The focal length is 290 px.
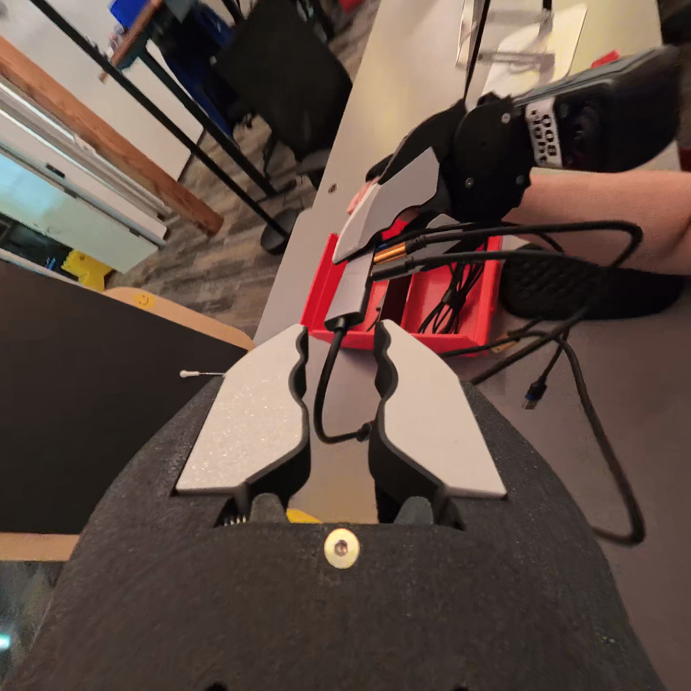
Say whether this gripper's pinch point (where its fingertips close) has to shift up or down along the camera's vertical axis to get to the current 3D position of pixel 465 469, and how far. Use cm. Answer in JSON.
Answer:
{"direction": "down", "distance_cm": 3.7}

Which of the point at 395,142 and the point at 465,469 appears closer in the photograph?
the point at 465,469

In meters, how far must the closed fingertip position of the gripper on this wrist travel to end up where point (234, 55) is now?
1.47

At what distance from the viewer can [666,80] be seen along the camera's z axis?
0.385 feet

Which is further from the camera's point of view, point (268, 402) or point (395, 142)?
point (395, 142)

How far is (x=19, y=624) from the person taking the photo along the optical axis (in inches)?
85.78

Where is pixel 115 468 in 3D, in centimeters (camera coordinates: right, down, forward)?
(-30.0, 16.0, 37.8)

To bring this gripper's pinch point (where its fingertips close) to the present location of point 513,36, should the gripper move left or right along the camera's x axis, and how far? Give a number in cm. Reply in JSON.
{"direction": "right", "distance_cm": 40.3}

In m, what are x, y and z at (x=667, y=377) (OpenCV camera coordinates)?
(0.350, 0.035, 0.316)

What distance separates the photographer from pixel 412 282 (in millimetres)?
538

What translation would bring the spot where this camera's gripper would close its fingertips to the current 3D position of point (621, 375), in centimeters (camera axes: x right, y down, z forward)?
(32.2, 4.4, 19.2)

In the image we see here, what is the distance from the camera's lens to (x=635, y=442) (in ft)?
1.01

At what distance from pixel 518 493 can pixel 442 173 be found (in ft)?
0.69

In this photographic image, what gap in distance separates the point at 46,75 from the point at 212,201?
1.54 meters

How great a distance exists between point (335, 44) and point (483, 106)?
4406mm

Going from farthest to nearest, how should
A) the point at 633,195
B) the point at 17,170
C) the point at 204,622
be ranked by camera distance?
1. the point at 17,170
2. the point at 633,195
3. the point at 204,622

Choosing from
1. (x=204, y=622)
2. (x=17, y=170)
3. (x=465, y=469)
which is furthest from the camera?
(x=17, y=170)

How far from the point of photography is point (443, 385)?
91 millimetres

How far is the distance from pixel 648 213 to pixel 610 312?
0.12 metres

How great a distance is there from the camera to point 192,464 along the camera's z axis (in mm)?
66

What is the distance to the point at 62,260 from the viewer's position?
443.3 cm

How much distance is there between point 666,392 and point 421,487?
41.0cm

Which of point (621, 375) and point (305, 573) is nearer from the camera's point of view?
point (305, 573)

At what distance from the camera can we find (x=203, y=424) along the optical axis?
76 millimetres

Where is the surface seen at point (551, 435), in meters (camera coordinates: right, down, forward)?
(0.248, 0.108, 0.348)

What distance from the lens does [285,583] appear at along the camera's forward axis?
1.78 inches

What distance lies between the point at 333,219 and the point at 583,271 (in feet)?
1.85
